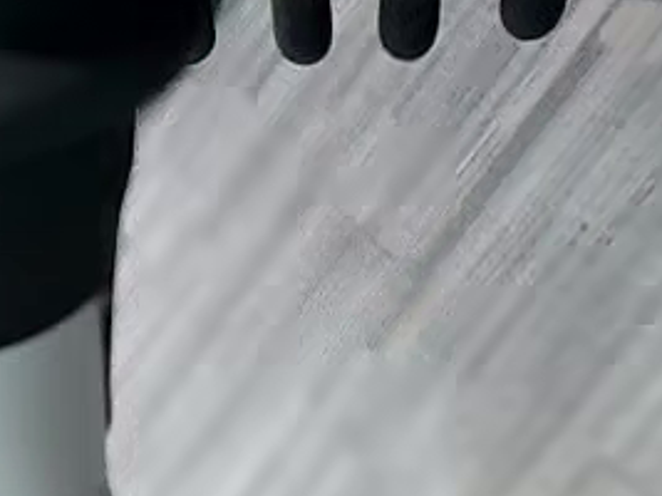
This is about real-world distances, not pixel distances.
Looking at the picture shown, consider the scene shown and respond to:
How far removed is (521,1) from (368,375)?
0.679m

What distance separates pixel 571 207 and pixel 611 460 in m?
0.230

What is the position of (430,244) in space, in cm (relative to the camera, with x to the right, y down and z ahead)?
(10.5, -0.5, 83.9)

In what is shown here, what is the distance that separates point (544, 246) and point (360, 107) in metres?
0.307

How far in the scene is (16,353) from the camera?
5.4cm

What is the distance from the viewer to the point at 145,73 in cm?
6.0

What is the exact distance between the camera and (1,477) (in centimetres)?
6.0

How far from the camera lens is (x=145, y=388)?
1028 mm

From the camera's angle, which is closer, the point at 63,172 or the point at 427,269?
the point at 63,172

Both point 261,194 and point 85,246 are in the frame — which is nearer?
point 85,246

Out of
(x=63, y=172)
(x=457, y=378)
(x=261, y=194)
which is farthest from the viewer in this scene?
(x=261, y=194)

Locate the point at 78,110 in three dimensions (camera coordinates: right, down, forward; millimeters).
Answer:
(-16, -9, 49)

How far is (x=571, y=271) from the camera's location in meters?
0.744

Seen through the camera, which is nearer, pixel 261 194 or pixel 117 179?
pixel 117 179

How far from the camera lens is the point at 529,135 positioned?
0.814m

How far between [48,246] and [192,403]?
3.108ft

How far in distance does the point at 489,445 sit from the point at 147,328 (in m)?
0.518

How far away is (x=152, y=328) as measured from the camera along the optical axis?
1057mm

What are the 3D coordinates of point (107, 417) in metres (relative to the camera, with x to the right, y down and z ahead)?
(-0.022, 0.017, 0.078)

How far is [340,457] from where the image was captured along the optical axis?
819 millimetres

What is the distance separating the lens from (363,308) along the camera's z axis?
86.1cm

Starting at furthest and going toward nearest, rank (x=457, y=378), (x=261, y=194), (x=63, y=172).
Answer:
1. (x=261, y=194)
2. (x=457, y=378)
3. (x=63, y=172)

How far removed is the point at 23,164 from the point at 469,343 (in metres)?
0.753
